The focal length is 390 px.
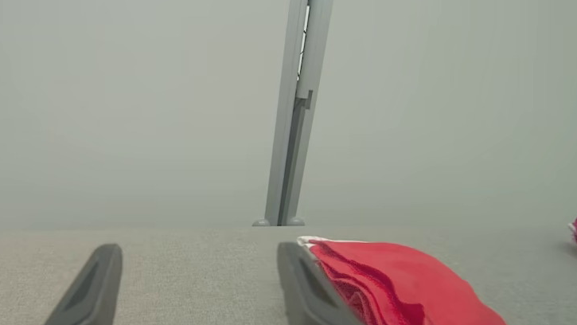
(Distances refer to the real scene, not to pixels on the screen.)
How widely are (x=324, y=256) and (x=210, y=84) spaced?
18.90 inches

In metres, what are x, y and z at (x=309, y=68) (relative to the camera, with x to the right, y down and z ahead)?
(0.035, -0.170, 0.760)

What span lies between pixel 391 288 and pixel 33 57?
63.5 centimetres

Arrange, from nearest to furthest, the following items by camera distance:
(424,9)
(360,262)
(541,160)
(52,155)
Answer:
(360,262) < (52,155) < (424,9) < (541,160)

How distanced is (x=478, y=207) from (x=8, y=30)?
964mm

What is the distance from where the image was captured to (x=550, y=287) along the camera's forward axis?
1.408ft

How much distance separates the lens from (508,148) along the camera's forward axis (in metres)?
0.89

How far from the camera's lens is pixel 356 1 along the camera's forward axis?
73.5cm

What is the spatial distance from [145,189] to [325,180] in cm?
36.5

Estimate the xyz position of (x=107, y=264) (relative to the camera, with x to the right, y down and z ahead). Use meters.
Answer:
(-0.041, 0.023, 0.083)

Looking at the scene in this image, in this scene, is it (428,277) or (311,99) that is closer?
(428,277)

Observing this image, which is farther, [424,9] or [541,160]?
[541,160]

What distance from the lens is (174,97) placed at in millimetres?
688

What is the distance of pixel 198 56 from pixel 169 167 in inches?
8.20

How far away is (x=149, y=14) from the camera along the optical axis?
0.63 metres

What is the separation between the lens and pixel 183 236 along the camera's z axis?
0.43 metres

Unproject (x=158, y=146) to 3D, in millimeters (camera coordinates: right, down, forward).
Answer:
(-237, -30, 704)

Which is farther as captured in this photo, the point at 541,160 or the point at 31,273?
the point at 541,160

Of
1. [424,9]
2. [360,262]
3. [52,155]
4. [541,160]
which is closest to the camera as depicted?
[360,262]

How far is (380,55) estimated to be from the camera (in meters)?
0.78

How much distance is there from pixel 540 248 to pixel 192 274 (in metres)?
0.42

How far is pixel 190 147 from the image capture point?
0.72m

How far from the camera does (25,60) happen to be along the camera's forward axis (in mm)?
587
